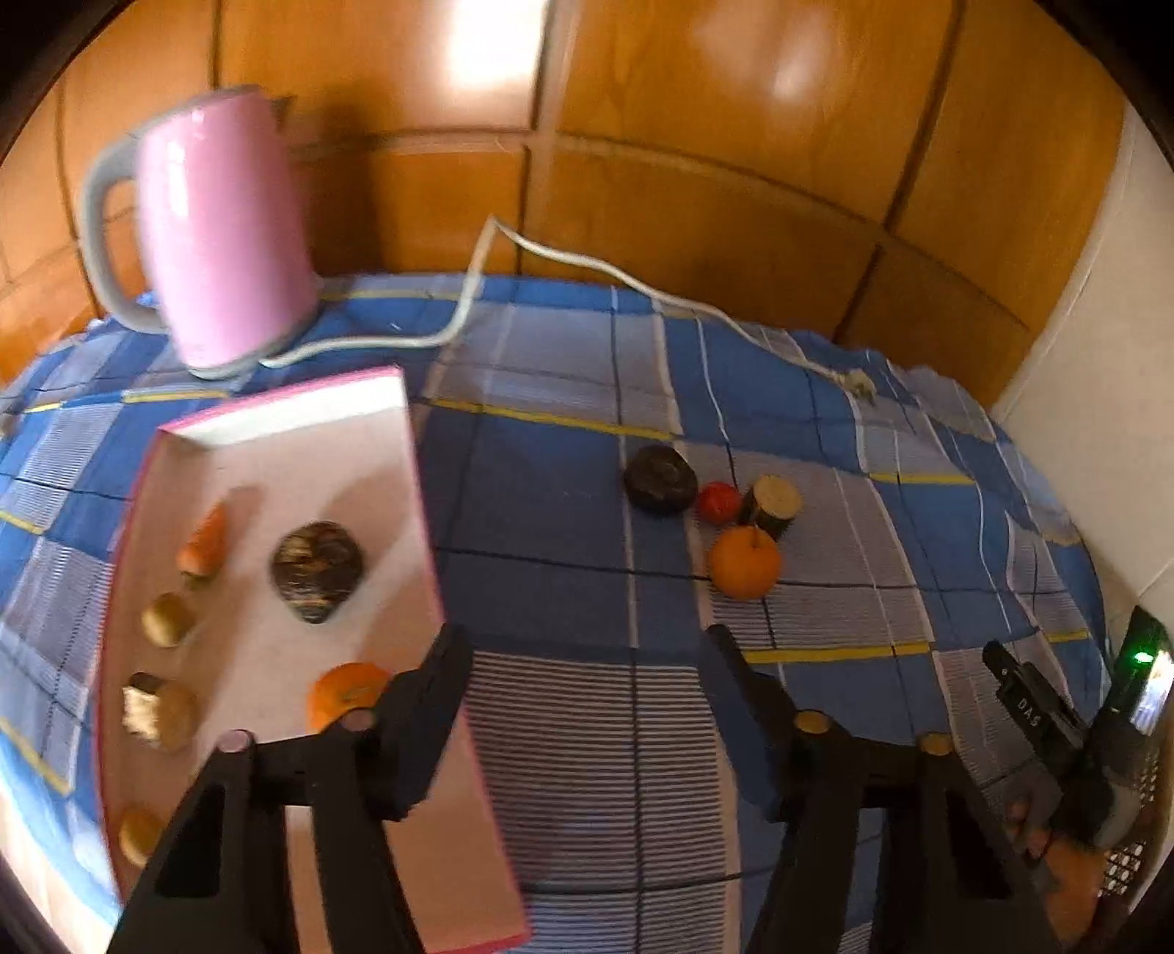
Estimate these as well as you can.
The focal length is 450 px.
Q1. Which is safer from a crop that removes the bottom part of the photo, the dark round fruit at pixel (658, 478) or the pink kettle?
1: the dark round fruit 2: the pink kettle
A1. 2

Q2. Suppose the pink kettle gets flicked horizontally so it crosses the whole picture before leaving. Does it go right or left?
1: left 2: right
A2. 2

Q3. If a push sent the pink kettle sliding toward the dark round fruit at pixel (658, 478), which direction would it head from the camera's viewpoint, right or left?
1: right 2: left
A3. 1

